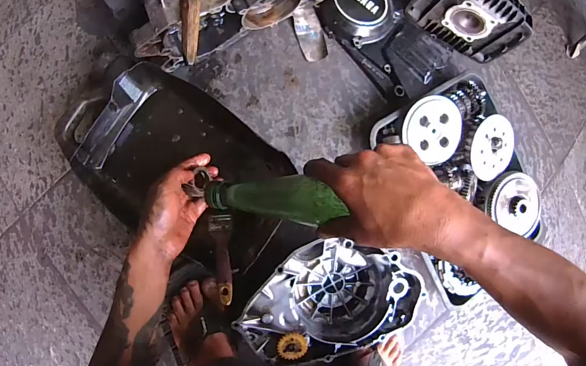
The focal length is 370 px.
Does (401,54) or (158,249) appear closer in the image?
(158,249)

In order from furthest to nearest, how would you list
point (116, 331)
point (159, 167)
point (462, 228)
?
point (159, 167) > point (116, 331) > point (462, 228)

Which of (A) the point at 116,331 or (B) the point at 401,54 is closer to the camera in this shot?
(A) the point at 116,331

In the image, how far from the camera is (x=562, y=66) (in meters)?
0.688

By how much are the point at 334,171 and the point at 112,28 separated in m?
0.465

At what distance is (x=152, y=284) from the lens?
37.6 cm

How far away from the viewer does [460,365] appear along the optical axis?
0.606 meters

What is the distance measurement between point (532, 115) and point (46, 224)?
946 mm

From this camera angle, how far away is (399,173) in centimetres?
27.9

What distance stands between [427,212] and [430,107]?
1.083 feet

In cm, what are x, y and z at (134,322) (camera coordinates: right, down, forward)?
(-17.3, 15.8, 35.9)

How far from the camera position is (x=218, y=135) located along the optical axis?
0.529 metres

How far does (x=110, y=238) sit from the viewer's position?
0.507 metres

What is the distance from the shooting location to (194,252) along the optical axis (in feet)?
1.706

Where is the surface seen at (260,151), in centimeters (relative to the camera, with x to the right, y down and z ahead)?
(-4.7, -4.6, 53.8)

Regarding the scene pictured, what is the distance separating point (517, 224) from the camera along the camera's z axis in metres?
0.539

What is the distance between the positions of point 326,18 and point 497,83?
37.5cm

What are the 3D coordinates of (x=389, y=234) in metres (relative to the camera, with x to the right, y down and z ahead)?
(0.074, 0.040, 0.275)

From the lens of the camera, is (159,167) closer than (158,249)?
No

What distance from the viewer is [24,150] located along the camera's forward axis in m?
0.482

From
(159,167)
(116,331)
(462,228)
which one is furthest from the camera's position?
(159,167)

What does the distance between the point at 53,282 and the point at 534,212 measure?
2.700 feet

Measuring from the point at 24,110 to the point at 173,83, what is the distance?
0.880 feet
